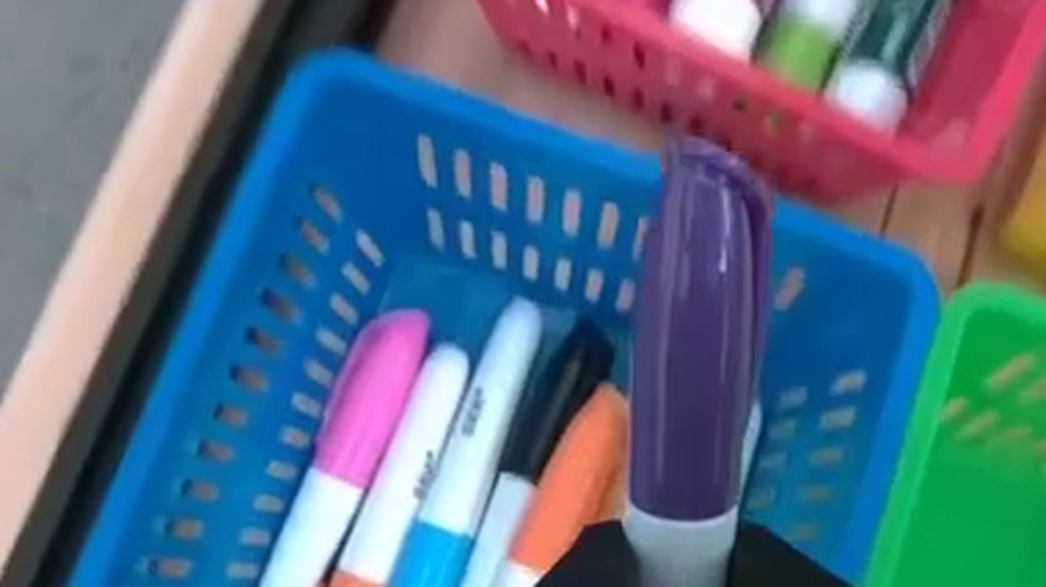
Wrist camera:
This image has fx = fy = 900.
the purple cap at column 708, row 249 width, estimated (centimeters): 1.3
length (the purple cap at column 708, row 249) (centimeters): 3.8
lens-to-marker at column 364, row 406 distance (centimeters): 18.1
